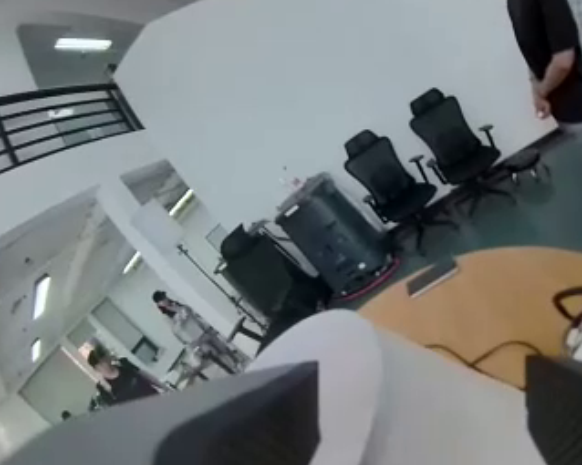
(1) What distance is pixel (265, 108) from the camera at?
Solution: 2.61 meters
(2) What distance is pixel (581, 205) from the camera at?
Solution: 1.05 meters
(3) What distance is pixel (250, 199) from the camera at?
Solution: 3.02 meters
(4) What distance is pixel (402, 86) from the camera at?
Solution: 2.14 meters
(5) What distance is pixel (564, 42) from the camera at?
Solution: 0.50 meters
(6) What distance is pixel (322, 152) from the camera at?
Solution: 2.59 meters
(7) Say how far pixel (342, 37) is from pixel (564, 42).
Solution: 2.02 meters
